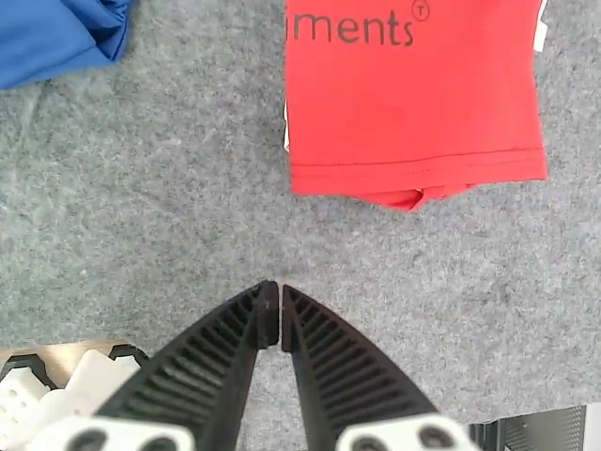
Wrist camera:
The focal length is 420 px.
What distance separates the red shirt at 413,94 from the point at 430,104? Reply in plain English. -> Best guess: 1.1 cm.
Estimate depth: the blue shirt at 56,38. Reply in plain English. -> Depth: 19.8 cm.
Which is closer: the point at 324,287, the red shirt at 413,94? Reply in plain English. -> Closer: the red shirt at 413,94
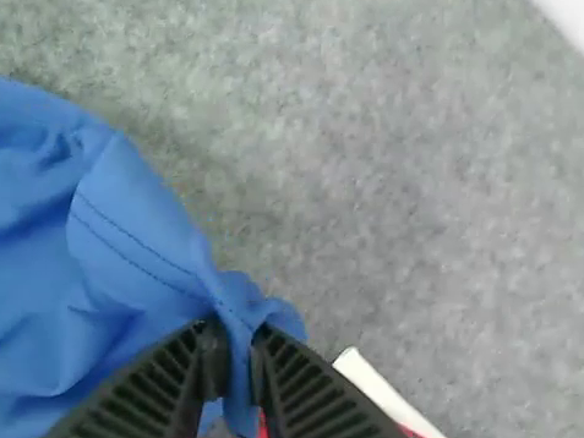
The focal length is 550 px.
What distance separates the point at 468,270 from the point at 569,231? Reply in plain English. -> Best guess: 8.7 cm.
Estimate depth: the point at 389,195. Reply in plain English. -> Depth: 29.3 cm.
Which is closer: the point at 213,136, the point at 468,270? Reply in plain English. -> Closer: the point at 213,136
